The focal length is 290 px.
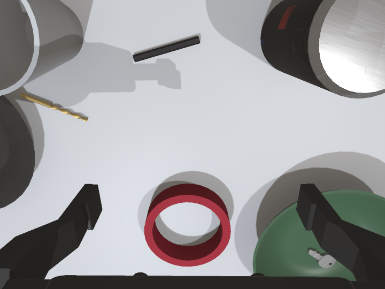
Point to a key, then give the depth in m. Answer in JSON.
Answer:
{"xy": [322, 258], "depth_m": 0.344}

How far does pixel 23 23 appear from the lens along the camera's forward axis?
0.252 m

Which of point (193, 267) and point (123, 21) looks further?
point (193, 267)

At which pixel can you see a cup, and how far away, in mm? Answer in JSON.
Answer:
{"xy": [49, 37], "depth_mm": 180}

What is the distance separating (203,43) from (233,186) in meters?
0.153

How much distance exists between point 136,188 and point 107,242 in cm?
8.5

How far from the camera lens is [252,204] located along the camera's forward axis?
325 mm

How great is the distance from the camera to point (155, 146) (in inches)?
11.81

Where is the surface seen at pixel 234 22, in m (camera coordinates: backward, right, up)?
(-0.258, 0.038, 0.109)

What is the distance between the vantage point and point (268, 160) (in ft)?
1.003

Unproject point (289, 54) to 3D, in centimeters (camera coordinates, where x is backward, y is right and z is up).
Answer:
(-18.7, 6.3, 5.8)

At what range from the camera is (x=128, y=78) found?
275 millimetres

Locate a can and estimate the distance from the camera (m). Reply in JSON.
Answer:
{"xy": [328, 44], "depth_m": 0.149}

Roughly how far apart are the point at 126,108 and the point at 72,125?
0.192 feet

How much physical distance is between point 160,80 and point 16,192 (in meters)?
0.190

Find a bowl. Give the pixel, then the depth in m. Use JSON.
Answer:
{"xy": [296, 242], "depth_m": 0.339}

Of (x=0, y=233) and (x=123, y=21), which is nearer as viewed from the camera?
(x=123, y=21)

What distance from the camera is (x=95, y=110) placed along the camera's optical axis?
11.26 inches

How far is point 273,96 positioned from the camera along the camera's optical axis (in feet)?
0.923

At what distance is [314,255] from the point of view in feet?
1.123

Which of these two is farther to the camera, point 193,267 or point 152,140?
point 193,267
